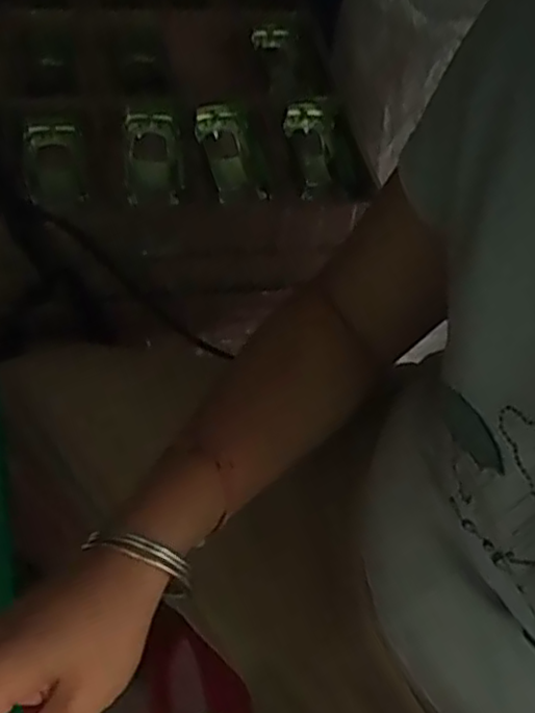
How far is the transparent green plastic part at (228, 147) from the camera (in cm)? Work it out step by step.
Opposite edges: (212, 103), (249, 199)
True size ≈ 9.5 cm
Size in the image = √((249 − 212)² + (199 − 103)²) = 103 px
Focal length ≈ 730 px
Distance from the camera = focal length × true size ÷ size in the image = 730 × 9.5 ÷ 103 = 67.3 cm
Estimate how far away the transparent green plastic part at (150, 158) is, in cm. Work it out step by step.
Opposite edges: (151, 112), (155, 204)
True size ≈ 8.3 cm
Size in the image = √((155 − 151)² + (204 − 112)²) = 92 px
Distance from the camera = focal length × true size ÷ size in the image = 730 × 8.3 ÷ 92 = 65.9 cm
